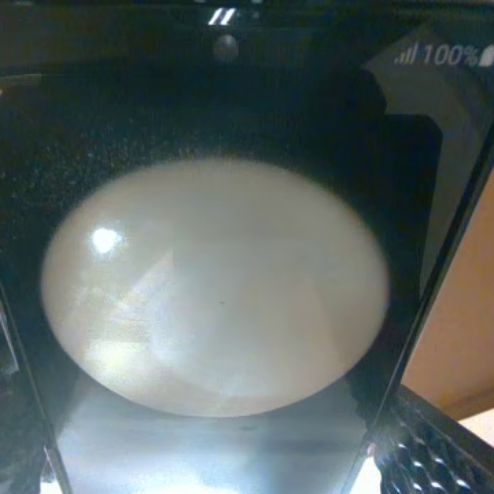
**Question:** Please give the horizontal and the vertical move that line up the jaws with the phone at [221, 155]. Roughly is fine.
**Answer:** 0.00 m right / 0.06 m up

